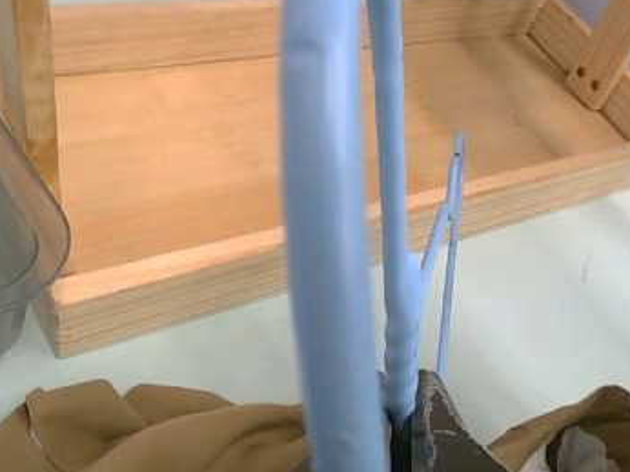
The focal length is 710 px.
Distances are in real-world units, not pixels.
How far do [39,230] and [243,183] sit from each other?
188 mm

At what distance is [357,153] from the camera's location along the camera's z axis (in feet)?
0.18

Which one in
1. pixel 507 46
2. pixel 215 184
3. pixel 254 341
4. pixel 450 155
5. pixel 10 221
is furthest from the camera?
pixel 507 46

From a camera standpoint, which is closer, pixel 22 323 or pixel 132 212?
pixel 22 323

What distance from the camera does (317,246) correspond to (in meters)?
0.05

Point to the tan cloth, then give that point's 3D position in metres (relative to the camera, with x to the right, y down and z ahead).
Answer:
(168, 445), at (-0.060, 0.086, 0.295)

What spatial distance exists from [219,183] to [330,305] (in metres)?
0.46

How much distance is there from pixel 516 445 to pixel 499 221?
25.3 centimetres

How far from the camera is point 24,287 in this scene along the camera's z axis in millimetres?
328

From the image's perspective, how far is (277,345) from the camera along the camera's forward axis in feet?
1.43

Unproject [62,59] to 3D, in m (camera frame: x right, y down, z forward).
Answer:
(-0.174, -0.122, 0.538)

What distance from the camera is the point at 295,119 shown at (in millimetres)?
54

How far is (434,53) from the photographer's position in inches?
27.36

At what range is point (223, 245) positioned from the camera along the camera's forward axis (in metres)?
0.41

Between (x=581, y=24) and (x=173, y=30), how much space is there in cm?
41.2

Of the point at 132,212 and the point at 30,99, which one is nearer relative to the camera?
the point at 30,99

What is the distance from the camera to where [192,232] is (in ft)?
1.56

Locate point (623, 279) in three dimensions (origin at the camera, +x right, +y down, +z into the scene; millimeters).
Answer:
(252, 35, 554)
